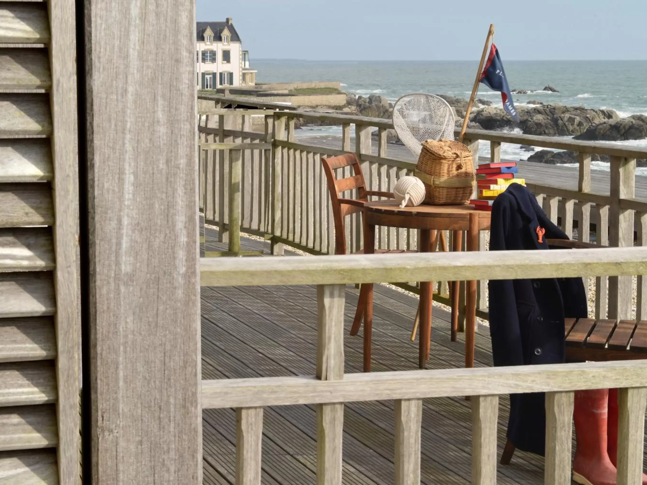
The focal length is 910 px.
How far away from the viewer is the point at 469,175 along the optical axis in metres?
4.26

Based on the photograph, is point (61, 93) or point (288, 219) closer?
point (61, 93)

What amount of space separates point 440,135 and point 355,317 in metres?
1.07

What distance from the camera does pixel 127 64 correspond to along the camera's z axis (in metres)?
1.64

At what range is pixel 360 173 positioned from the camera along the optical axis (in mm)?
4910

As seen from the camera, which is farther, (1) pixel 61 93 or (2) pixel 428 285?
(2) pixel 428 285

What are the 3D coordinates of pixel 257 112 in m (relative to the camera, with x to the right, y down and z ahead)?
(-0.52, -1.03, 7.16)

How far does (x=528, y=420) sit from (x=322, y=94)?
65.2 metres

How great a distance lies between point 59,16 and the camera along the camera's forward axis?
165cm

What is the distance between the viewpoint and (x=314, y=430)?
3.62 metres

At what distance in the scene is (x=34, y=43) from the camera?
1.66 m

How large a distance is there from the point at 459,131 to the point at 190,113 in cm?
353

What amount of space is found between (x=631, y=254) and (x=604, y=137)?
51532mm

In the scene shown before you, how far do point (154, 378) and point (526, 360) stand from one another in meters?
1.74

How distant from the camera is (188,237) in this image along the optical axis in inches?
67.2

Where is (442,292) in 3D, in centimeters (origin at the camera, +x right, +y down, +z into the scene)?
(70, 30, 536)

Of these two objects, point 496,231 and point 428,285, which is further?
point 428,285

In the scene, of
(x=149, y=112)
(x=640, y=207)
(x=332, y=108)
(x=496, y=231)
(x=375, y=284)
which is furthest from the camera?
(x=332, y=108)

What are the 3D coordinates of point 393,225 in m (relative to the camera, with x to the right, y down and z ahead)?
(0.32, -0.08, 4.13)

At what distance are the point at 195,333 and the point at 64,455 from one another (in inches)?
13.5

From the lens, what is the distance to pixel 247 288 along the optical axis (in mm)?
6176

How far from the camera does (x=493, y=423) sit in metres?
1.93

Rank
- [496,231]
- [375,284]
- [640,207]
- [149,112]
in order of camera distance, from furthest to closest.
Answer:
[375,284]
[640,207]
[496,231]
[149,112]
